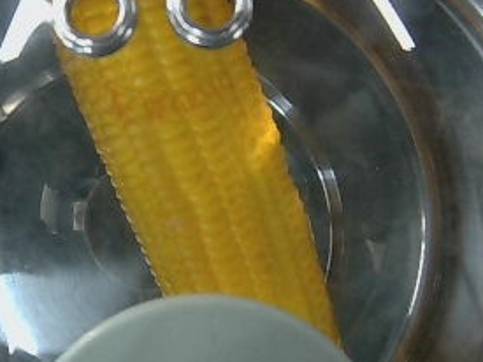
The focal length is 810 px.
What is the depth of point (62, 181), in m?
0.28
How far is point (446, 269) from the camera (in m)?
0.26
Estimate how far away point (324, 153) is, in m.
0.27
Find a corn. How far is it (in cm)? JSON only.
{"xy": [178, 115], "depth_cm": 21.8}
